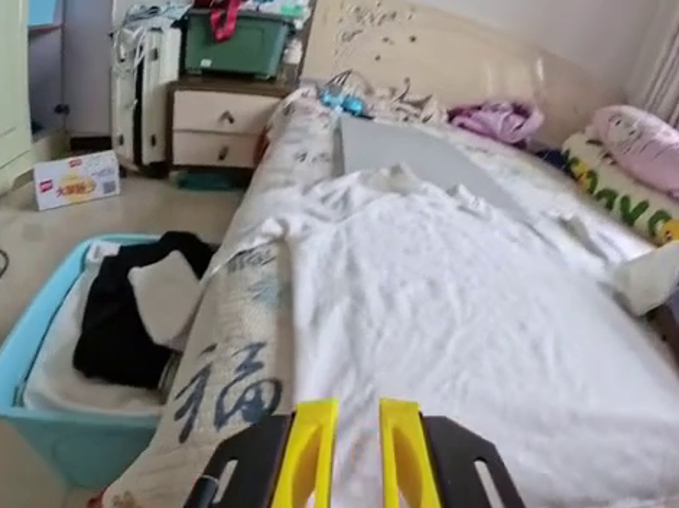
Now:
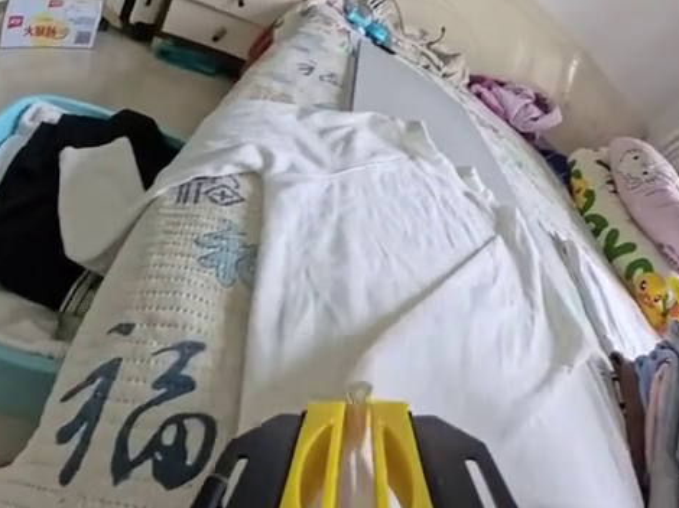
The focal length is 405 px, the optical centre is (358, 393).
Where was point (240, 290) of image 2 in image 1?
[284, 310]
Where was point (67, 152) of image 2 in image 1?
[134, 271]
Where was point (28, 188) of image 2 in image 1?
[110, 305]
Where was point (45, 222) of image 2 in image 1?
[131, 325]
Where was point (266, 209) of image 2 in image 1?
[292, 259]
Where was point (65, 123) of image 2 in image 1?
[124, 253]
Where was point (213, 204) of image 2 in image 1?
[254, 266]
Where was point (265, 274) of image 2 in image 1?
[299, 298]
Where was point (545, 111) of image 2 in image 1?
[525, 116]
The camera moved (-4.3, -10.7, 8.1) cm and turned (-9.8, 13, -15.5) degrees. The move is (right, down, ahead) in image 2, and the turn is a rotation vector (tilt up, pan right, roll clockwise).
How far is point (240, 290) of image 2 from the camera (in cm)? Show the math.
In image 1: (284, 310)
Lens distortion: small
Without the rotation = (284, 310) rotated by (9.8, -13, 15.5) degrees = (216, 194)
Disparity in y = 194 - 290 = -96 px
Pixels from centre = 194 - 393 = -199 px
Depth = (focal length · move down - pixels from centre · move ahead) / disparity = (405 · (-10.7) - (-199) · 8.1) / (-96) = (-4333.5 - (-1611.9)) / (-96) = -2721.6 / (-96) = 28.3 cm
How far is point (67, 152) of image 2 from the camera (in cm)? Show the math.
In image 1: (134, 271)
Lens distortion: too large to triangulate
Depth ≈ 45.8 cm
